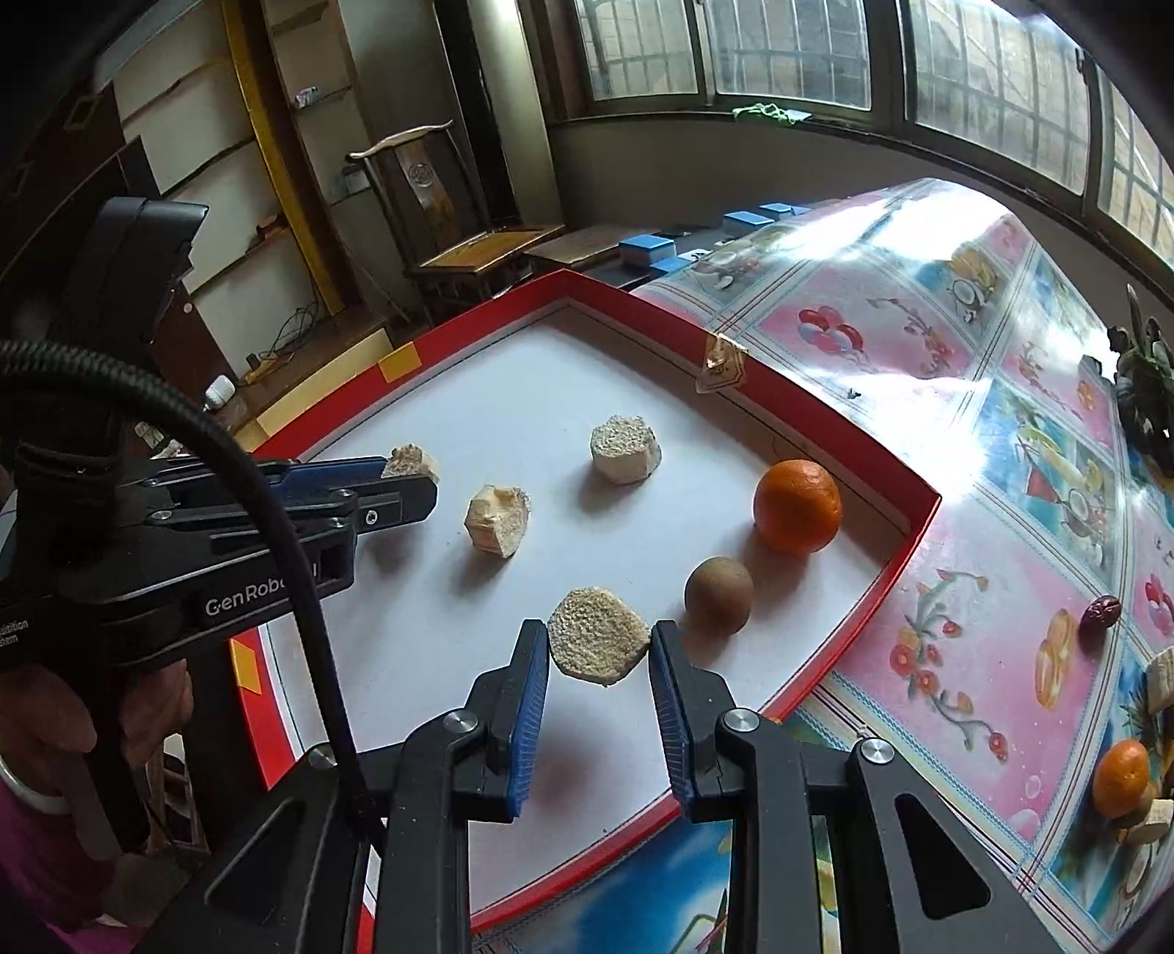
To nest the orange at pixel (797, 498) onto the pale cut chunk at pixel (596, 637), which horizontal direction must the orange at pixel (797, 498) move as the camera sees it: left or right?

Left.

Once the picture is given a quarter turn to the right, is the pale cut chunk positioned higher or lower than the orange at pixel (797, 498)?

Higher.

